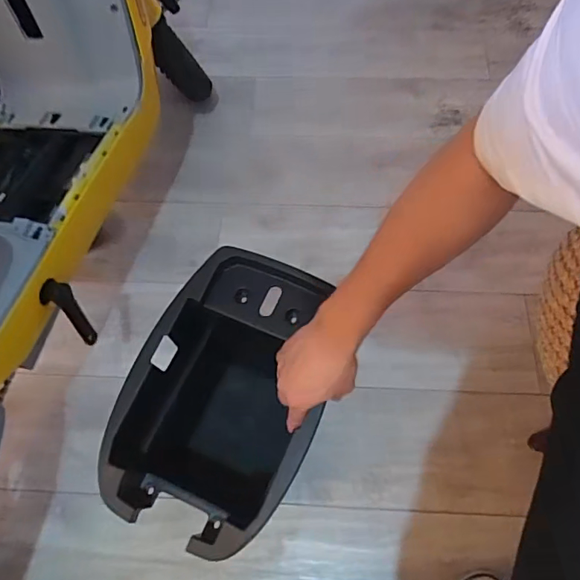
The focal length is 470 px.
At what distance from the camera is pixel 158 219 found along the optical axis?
1.043 meters

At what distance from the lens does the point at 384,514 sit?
78.1cm

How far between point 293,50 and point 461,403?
102.2 centimetres

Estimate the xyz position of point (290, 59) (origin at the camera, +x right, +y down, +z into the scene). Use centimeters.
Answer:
(0.0, -63.6, 127.3)

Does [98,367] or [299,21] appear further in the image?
[299,21]

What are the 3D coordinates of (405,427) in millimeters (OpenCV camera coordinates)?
(208, 247, 843)

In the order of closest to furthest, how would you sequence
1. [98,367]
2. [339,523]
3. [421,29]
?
[339,523], [98,367], [421,29]

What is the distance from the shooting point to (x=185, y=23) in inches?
50.72

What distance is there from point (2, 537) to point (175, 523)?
284mm

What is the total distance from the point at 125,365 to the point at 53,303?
238 mm

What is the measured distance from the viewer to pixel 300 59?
125.9 centimetres

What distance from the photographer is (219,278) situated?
600 millimetres

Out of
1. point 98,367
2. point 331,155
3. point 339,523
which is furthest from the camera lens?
point 331,155

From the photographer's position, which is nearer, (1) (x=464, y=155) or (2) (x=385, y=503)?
(1) (x=464, y=155)

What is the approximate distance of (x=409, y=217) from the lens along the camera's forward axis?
0.432 metres

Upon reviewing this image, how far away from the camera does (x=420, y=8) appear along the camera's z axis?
132.8cm

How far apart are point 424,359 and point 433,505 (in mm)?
250

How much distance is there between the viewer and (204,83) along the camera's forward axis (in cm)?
106.7

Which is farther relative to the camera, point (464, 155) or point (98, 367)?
point (98, 367)

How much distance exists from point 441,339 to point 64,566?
2.475 ft

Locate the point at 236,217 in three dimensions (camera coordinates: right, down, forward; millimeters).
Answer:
(-117, -159, 1031)

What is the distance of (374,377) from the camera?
34.28 inches

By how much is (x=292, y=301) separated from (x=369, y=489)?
41.0 cm
